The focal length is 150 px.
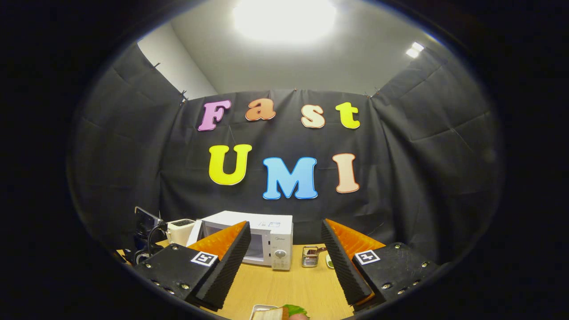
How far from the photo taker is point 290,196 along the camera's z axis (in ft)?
2.871

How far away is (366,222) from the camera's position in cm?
78.4

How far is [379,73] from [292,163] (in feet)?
7.947

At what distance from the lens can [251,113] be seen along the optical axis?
3.357 ft

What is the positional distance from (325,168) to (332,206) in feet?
0.962

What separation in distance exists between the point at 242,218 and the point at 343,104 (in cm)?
121.3

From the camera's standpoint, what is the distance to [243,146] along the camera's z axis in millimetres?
947

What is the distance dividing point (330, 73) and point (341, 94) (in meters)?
1.320

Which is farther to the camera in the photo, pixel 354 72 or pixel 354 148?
pixel 354 72

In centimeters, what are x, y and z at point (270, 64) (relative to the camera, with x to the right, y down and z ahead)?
(-26.6, -185.2, 180.2)

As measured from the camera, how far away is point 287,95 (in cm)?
107.2

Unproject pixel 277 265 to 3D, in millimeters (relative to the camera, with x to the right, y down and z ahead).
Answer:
(-35, 482, 441)

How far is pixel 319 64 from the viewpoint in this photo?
5.654ft

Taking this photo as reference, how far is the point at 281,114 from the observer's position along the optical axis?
3.346 ft

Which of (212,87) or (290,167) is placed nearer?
(290,167)

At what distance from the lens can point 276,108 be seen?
3.390 ft

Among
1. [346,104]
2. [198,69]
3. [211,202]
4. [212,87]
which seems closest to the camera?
[211,202]

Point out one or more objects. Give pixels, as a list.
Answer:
- table (284,289)
